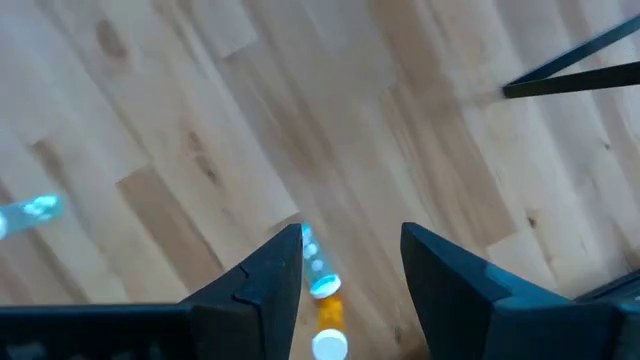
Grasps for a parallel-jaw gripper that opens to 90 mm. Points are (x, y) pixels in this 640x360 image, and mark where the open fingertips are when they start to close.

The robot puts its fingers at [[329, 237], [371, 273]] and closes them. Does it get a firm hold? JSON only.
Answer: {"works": false, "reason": "misses"}

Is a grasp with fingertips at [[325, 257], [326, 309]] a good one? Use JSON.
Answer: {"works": false, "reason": "slips"}

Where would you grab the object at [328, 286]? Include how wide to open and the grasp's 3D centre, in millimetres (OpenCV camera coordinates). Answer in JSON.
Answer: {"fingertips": [[308, 272], [341, 297]], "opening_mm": 40, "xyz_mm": [-1, 97, 302]}

